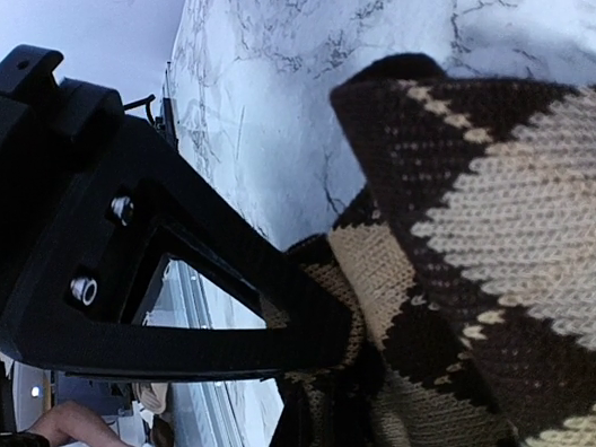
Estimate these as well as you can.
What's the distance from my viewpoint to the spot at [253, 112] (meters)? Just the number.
0.186

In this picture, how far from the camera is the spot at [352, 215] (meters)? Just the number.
0.091

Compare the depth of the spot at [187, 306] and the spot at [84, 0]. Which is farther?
spot at [84, 0]

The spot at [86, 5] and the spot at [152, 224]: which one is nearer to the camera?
spot at [152, 224]

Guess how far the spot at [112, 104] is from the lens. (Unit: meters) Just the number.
0.087

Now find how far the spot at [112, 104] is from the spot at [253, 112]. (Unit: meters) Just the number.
0.105

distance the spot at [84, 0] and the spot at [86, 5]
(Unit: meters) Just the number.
0.009

